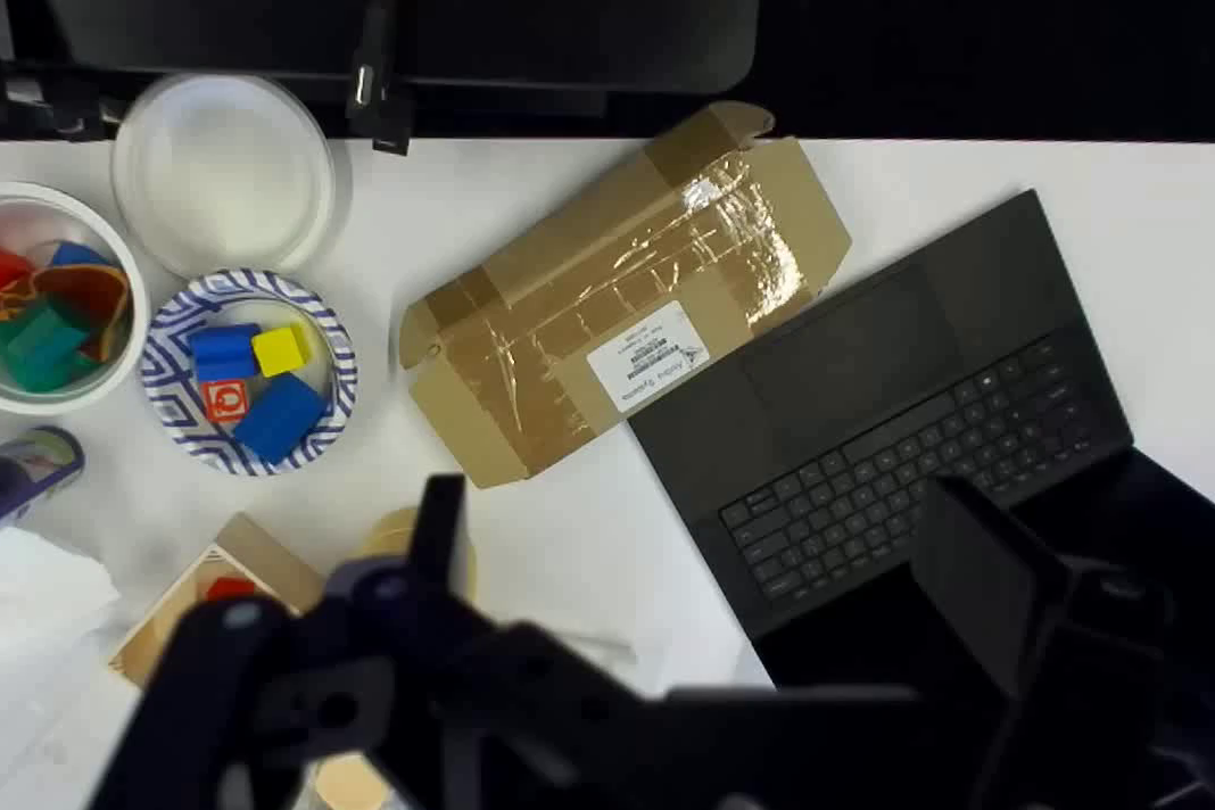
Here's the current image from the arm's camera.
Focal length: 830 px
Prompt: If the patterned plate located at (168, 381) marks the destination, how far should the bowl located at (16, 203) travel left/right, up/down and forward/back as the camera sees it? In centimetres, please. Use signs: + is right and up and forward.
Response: +8.0, -11.4, +4.3

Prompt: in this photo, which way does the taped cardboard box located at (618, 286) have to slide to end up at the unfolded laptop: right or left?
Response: right

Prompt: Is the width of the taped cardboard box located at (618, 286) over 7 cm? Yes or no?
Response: yes

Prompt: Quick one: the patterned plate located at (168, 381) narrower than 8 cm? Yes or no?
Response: no

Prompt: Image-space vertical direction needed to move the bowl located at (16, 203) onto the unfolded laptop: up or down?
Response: down

